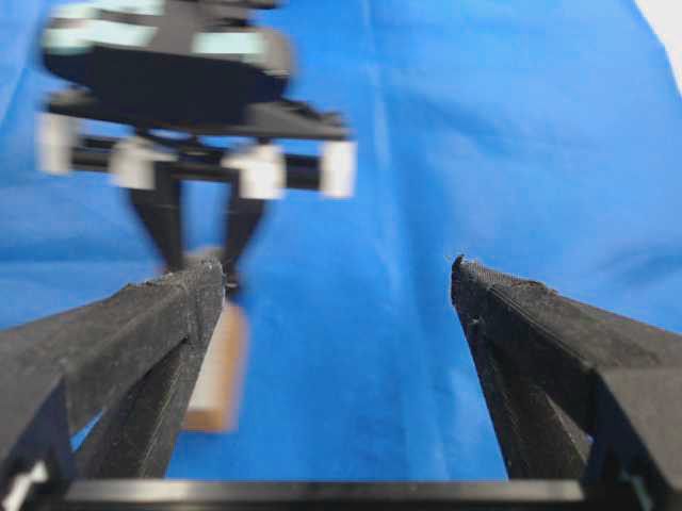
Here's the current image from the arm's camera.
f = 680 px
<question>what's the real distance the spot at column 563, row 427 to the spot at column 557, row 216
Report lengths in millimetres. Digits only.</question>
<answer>324</answer>
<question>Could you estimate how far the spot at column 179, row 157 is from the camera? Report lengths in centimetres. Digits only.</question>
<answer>27.9</answer>
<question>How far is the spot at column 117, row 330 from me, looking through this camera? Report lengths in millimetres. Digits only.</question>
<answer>111</answer>
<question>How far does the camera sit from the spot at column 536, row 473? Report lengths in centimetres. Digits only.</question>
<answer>12.1</answer>
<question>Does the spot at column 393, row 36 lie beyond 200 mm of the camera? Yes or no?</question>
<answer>Yes.</answer>
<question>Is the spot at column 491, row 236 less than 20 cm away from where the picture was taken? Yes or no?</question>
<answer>No.</answer>
